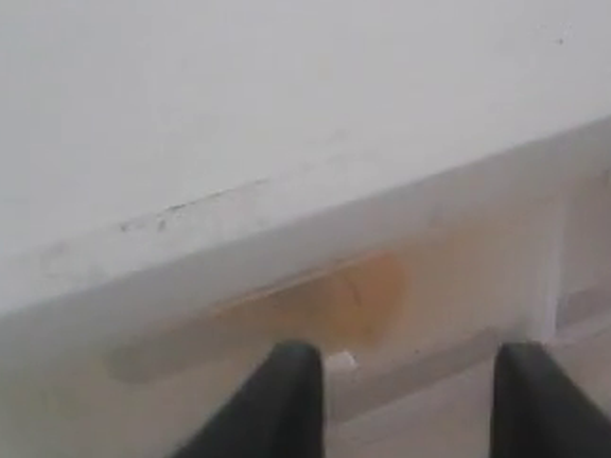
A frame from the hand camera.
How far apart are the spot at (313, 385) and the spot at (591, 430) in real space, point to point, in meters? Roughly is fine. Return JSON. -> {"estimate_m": 0.03}
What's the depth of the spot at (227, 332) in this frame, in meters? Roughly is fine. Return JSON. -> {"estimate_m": 0.29}
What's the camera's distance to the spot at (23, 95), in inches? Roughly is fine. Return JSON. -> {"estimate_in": 12}
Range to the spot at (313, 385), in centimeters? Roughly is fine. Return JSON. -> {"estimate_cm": 11}
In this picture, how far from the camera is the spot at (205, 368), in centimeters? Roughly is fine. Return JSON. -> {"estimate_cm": 30}
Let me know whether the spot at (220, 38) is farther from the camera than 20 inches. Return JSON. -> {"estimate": false}
